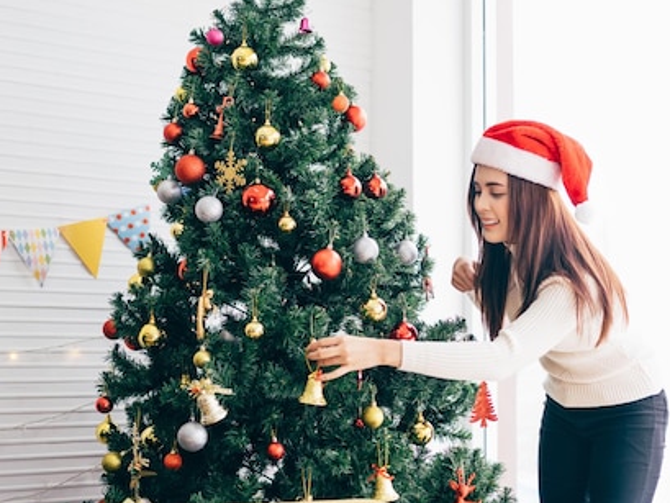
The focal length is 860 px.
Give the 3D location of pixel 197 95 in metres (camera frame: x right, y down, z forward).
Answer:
(-0.31, -0.36, 2.01)

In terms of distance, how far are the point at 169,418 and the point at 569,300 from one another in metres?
0.93

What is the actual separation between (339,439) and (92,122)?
1.70m

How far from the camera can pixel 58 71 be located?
9.94 feet

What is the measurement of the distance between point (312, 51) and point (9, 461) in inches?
68.4

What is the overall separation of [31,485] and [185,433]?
4.49 feet

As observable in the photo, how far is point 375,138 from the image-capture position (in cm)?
351

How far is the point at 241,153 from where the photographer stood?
1.95m

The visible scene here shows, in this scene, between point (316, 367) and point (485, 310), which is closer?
point (316, 367)

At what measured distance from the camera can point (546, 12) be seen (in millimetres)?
3070

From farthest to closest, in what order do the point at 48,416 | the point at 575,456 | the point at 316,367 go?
the point at 48,416, the point at 575,456, the point at 316,367

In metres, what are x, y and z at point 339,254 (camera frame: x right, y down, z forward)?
(0.01, 0.01, 1.91)

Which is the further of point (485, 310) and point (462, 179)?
point (462, 179)

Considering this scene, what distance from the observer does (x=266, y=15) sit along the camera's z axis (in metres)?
2.05

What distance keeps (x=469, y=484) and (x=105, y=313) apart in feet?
5.36

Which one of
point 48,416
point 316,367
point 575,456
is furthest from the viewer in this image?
point 48,416

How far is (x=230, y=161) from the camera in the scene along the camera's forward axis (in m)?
1.92

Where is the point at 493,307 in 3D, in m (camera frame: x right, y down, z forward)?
(0.41, 0.14, 2.22)

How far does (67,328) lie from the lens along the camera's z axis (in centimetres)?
298

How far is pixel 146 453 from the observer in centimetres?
192

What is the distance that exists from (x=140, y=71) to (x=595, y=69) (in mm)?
1587

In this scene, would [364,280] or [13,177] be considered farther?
[13,177]

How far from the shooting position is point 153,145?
3.15 meters
